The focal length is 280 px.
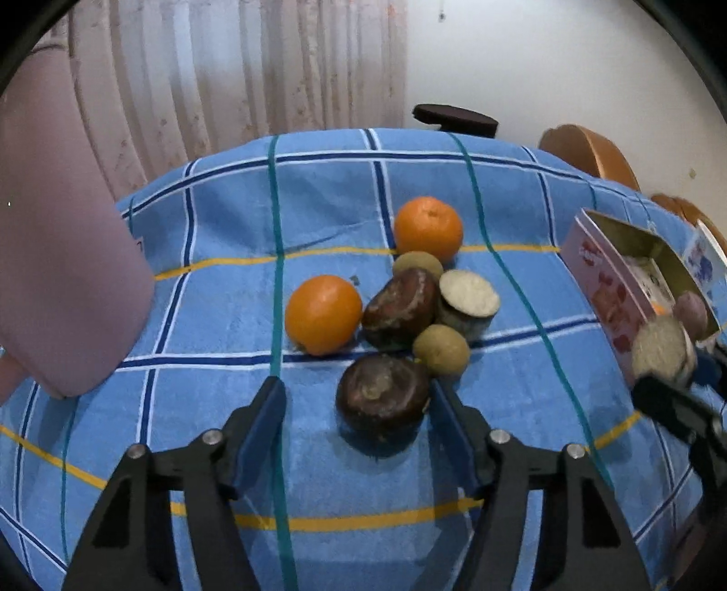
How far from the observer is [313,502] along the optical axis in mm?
91

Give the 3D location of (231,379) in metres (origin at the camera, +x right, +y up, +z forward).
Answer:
(-0.061, -0.034, 0.125)

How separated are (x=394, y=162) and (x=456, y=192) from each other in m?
0.054

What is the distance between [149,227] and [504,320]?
0.289 metres

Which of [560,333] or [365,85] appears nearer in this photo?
[560,333]

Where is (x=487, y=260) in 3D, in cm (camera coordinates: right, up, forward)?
(9.7, 3.7, 18.5)

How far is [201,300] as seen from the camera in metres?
0.160

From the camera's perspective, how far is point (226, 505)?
0.053 metres

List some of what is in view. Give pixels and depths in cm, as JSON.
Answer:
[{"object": "checked blue cloth", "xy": [227, 318], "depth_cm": 15.1}]

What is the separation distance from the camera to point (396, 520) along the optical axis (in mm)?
87

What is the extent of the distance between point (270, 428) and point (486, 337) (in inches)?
4.76

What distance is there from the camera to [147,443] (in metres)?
0.100

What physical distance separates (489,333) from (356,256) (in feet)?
0.321

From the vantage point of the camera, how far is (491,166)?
0.630 feet

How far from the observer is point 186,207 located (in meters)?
0.187

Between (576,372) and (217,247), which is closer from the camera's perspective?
(576,372)

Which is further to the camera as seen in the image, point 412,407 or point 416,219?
point 416,219

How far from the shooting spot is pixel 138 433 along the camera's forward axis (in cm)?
10.3
